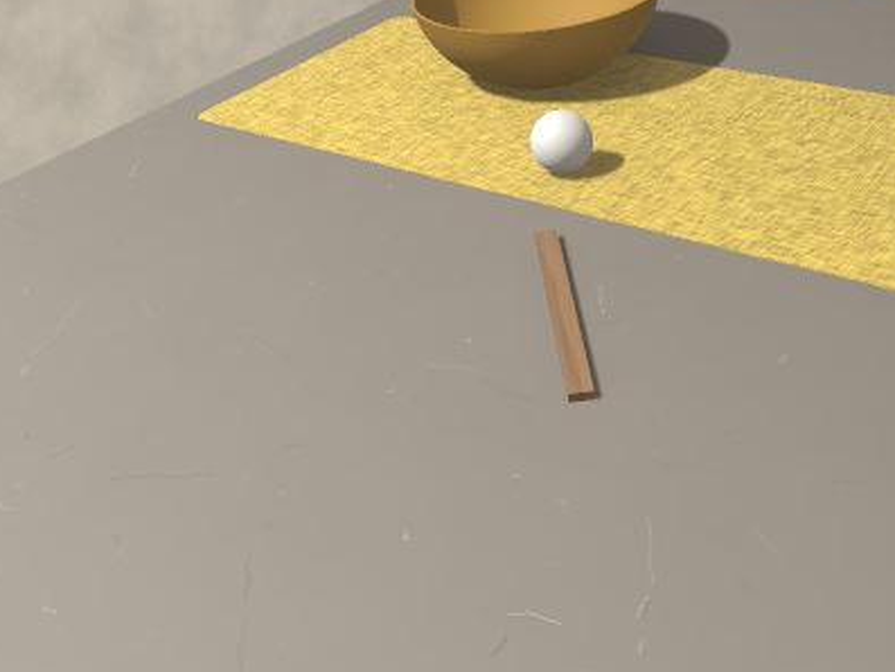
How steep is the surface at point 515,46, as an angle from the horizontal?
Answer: 71 deg
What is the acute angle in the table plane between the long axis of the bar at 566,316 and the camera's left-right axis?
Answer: 88 deg
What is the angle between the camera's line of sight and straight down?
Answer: 58 deg
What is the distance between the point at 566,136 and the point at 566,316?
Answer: 171 mm
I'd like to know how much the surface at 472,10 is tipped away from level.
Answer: 55 deg
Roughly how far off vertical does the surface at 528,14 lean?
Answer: 45 deg
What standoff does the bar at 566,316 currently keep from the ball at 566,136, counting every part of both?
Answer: 69 mm
